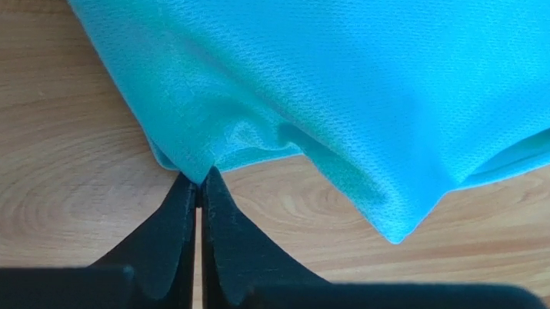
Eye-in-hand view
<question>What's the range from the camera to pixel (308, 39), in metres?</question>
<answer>Maybe 0.131 m.</answer>
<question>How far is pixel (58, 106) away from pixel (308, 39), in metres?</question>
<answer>They're about 0.066 m apart.</answer>
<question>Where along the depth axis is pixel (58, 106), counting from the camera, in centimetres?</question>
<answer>I'd estimate 11.7 cm.</answer>
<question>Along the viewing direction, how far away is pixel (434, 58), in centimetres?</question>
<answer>About 15.6 cm.</answer>
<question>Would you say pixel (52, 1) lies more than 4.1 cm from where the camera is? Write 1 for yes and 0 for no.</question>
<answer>1</answer>
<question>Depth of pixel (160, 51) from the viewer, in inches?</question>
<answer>4.5 in or so.</answer>
